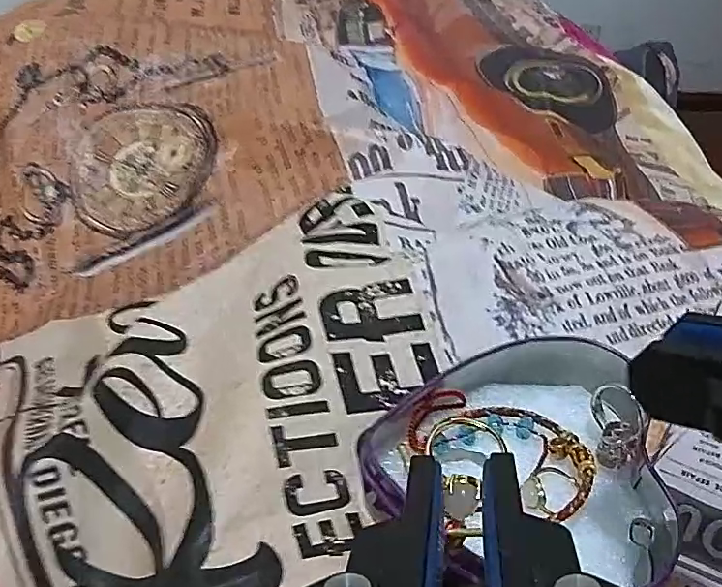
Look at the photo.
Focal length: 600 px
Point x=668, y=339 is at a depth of 13 cm.
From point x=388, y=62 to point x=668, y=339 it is 56 cm.
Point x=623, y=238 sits 29 cm from the camera.
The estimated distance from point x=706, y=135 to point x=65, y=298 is 194 cm.
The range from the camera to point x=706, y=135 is 169 cm.
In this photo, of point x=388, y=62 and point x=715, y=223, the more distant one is point x=388, y=62.
